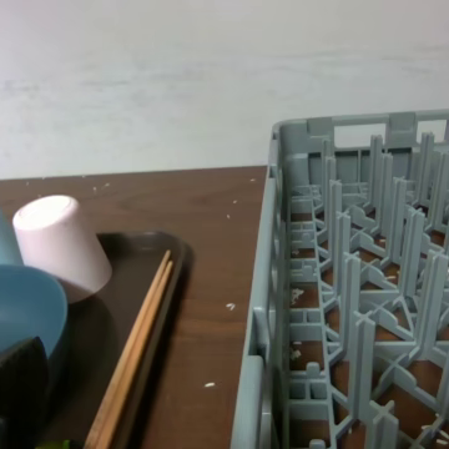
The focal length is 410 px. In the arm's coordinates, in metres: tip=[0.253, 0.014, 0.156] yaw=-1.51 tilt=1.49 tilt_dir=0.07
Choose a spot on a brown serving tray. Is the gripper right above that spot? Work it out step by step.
Brown serving tray: pixel (102, 316)
Going straight down, the gripper lands: below the picture
Offset right in the picture: about -0.158 m
Offset up in the picture: about 0.203 m
Picture right, in the arm's axes = (cos(yaw), sin(yaw)) = (cos(-1.51), sin(-1.51)) = (0.061, -0.998)
Picture up, in the arm's axes = (-sin(yaw), cos(yaw)) = (0.998, 0.061)
Move = offset right * picture right + offset up * picture up = -0.158 * (0.061, -0.998) + 0.203 * (0.998, 0.061) = (0.193, 0.170) m
Goal = tip + move = (0.253, 0.014) + (0.193, 0.170) = (0.446, 0.184) m
Distance to move = sqrt(0.193^2 + 0.170^2) = 0.257 m
Lined up (within 0.02 m)? 0.257 >= 0.02, so no
